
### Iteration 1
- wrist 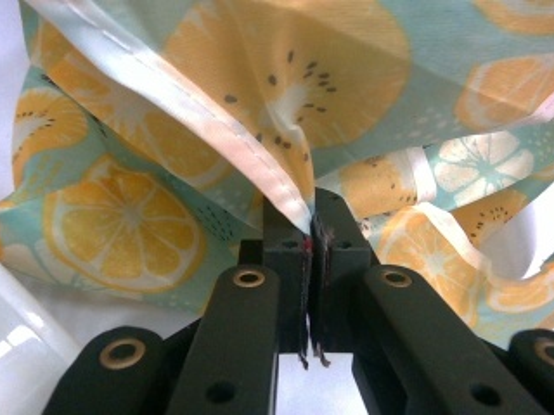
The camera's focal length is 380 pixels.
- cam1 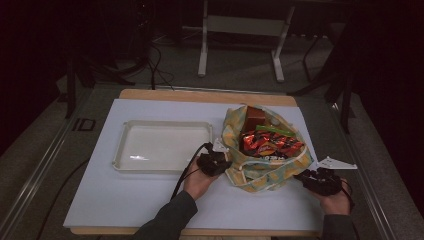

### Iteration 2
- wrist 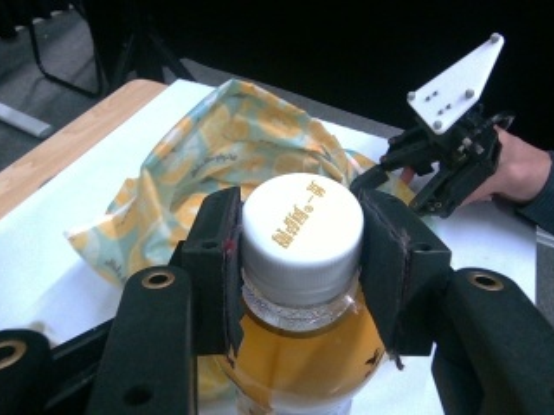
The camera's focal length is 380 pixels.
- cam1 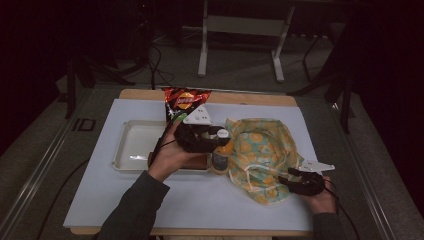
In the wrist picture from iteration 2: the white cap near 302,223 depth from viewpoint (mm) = 93
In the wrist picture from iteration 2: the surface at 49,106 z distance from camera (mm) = 1560
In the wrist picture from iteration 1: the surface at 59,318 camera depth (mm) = 119
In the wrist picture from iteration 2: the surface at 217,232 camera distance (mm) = 82
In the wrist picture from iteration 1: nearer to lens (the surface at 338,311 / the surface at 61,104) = surface at 338,311
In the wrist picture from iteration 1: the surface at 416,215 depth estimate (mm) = 123
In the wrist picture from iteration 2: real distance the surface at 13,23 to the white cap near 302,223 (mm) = 2486
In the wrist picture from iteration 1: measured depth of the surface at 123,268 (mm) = 105
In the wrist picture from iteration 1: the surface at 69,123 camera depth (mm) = 118
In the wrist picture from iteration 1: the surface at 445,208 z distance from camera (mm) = 130
